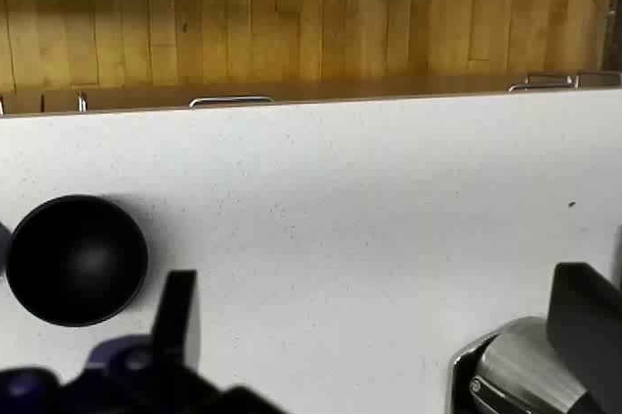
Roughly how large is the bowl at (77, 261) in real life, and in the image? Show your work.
Real size ≈ 12.1 cm
Edge pixels: (6, 261), (148, 261)
Size in the image = 148 − 6 = 142 px
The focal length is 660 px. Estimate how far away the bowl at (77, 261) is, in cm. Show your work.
Depth = focal length × real size ÷ size in the image = 660 × 12.1 ÷ 142 = 56.2 cm
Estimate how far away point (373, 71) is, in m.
1.552
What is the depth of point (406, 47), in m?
1.557
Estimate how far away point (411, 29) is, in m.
1.546
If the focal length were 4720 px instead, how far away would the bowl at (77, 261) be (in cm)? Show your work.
Depth = focal length × real size ÷ size in the image = 4720 × 12.1 ÷ 142 = 402.2 cm
